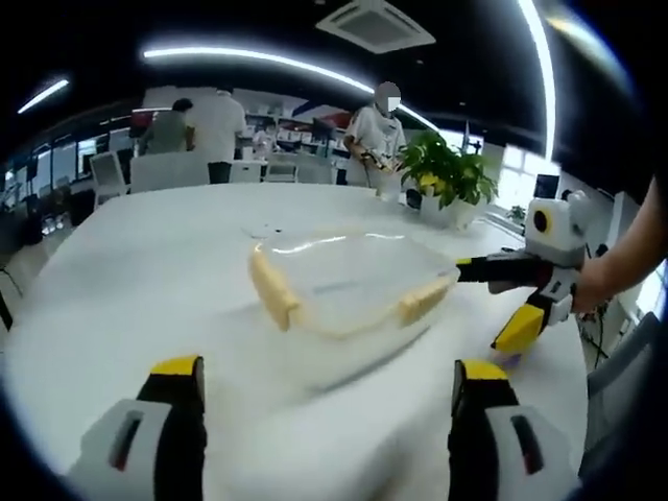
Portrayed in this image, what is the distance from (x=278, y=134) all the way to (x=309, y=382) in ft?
19.257

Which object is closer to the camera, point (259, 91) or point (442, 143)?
point (442, 143)

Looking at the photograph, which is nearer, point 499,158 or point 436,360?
point 436,360

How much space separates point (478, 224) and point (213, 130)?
7.158 ft

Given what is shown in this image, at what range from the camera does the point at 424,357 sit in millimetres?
174

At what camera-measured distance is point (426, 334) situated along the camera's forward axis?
0.667 ft

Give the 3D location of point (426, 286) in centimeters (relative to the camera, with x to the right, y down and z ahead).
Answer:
(6.7, 2.0, 14.4)

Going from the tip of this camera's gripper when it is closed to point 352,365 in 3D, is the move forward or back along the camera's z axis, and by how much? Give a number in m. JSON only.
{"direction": "forward", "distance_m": 0.023}

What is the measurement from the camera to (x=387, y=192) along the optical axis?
91.8cm

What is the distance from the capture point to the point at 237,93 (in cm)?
386.3

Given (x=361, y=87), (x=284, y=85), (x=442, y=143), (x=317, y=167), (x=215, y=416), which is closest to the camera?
(x=215, y=416)

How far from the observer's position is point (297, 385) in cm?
13.7

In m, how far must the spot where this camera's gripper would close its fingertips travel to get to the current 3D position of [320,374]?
0.044

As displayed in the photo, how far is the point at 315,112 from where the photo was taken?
197.51 inches

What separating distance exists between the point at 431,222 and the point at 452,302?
0.504 m

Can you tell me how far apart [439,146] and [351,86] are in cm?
487.0

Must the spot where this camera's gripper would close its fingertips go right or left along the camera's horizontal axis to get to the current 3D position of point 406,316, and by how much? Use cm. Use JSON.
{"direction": "right", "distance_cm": 5.1}

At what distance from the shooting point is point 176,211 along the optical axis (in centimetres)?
43.3

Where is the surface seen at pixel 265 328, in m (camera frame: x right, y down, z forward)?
(-0.058, 0.062, 0.183)

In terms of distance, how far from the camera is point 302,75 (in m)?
3.540

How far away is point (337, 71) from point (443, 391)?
4.866m

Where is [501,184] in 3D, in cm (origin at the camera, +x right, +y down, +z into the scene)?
(432.6, -188.3, 411.0)

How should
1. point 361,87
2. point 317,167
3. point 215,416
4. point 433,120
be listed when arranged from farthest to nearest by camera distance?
point 433,120
point 361,87
point 317,167
point 215,416

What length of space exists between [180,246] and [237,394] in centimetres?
26.0

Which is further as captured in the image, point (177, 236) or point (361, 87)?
point (361, 87)

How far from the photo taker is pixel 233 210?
1.564ft

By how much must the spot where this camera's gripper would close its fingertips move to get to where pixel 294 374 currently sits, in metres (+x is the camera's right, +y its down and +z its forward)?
(-0.024, 0.035, 0.022)
